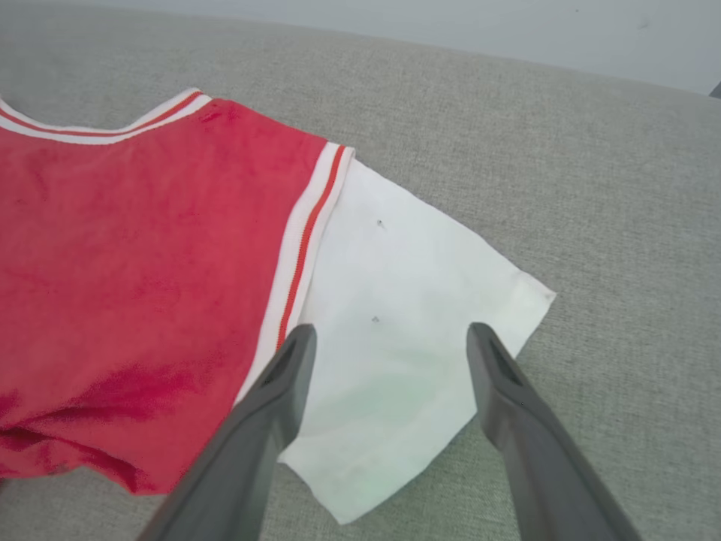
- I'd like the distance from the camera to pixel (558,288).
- 17.6 centimeters
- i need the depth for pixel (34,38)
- 28.7 centimeters
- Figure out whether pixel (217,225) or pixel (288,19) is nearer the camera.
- pixel (217,225)
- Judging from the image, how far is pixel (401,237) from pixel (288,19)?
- 34.8 centimeters
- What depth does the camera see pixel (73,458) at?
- 14.3 centimeters
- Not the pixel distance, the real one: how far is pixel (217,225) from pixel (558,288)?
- 17.2 centimeters
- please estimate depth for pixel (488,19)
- 35.6 centimeters
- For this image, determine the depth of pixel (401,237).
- 18.8 centimeters
